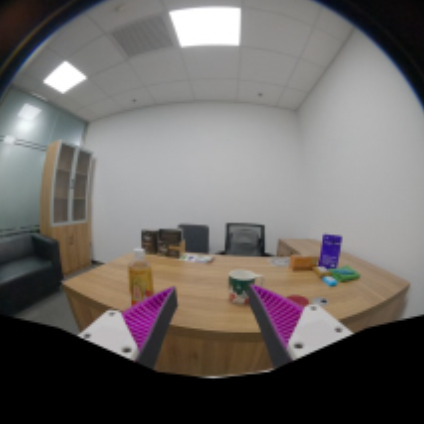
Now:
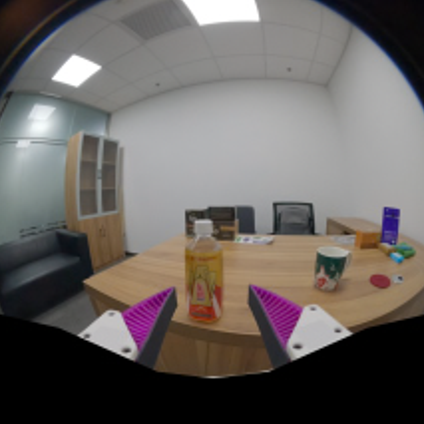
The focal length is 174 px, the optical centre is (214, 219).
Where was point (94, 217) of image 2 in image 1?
[65, 225]
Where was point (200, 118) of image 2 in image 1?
[168, 138]
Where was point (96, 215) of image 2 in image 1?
[67, 223]
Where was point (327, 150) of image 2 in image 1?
[285, 175]
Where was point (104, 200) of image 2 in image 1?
[75, 209]
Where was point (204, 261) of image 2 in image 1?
[137, 275]
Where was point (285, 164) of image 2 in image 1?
[242, 187]
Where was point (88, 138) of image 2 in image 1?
[65, 147]
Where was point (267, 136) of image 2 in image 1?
[228, 160]
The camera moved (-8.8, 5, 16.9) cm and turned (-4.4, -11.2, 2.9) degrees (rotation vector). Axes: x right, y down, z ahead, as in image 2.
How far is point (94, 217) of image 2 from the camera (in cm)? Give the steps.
Same point in image 1: (65, 225)
Lens distortion: too large to triangulate
Depth ≈ 180.9 cm
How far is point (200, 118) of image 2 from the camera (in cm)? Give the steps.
Same point in image 1: (168, 138)
Lens distortion: too large to triangulate
Depth ≈ 191.3 cm
